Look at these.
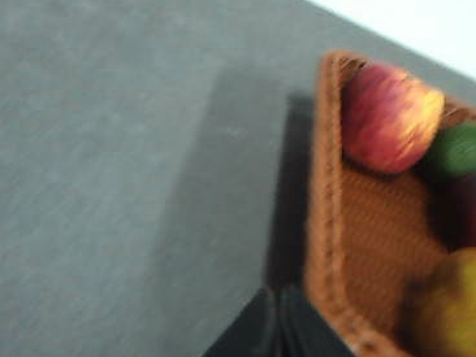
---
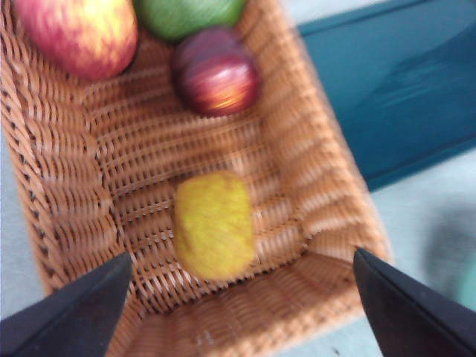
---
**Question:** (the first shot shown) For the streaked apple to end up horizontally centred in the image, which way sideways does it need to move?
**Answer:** Left.

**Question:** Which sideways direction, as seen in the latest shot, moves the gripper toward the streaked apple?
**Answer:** Left.

